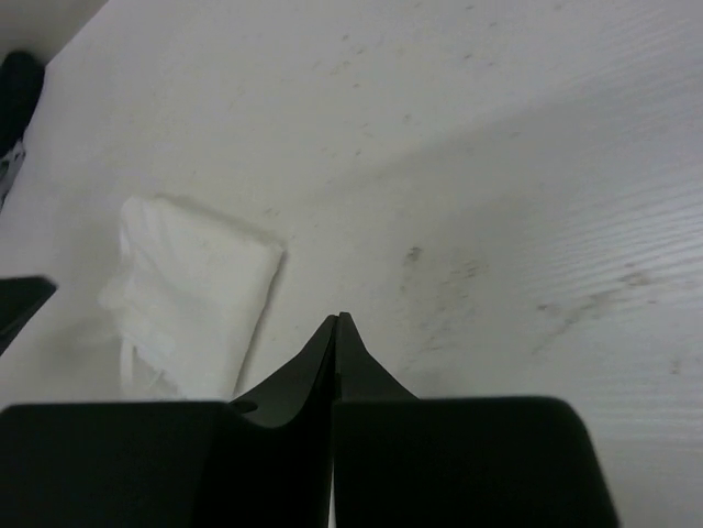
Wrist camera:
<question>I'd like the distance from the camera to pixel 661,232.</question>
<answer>About 16.3 cm</answer>
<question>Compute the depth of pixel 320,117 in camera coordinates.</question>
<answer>About 28.1 cm</answer>
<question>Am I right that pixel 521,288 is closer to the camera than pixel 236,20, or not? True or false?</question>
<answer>True</answer>
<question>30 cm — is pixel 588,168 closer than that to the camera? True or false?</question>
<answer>True</answer>
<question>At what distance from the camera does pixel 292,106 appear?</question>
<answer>About 29.8 cm</answer>
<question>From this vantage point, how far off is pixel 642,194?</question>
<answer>About 17.0 cm</answer>
